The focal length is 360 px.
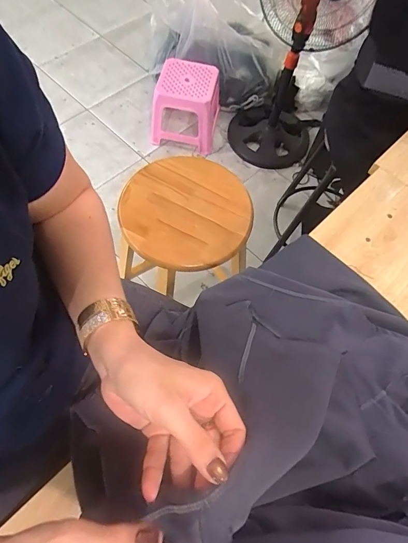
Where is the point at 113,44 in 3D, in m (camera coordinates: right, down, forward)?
(-0.460, -1.148, 1.842)

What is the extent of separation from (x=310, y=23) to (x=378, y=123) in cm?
57.4

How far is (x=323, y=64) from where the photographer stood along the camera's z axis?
164.6cm

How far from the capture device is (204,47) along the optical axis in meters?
1.499

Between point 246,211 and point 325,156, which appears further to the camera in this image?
point 325,156

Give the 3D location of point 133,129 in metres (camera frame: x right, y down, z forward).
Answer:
(-0.312, -0.632, 1.620)

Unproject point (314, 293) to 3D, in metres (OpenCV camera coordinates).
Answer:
(0.152, 0.030, 0.502)

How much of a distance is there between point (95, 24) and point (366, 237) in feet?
6.538

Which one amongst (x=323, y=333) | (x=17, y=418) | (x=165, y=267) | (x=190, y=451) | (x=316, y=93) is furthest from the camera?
(x=316, y=93)

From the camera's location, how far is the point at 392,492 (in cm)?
37.1

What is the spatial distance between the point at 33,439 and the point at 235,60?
1636mm

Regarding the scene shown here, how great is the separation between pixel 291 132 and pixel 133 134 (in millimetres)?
714

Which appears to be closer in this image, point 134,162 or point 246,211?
point 246,211

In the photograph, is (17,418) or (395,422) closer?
(17,418)

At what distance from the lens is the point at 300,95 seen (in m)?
1.762

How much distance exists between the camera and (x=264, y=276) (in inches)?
20.02

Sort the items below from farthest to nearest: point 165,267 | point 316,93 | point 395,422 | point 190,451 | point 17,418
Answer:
1. point 316,93
2. point 165,267
3. point 395,422
4. point 17,418
5. point 190,451

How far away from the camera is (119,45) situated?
181.9 cm

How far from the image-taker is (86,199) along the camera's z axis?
368 millimetres

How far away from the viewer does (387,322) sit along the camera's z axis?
1.625 ft

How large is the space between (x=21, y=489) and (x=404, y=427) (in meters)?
0.439

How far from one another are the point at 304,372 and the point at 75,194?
30.2 centimetres

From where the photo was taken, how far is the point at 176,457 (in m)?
0.274
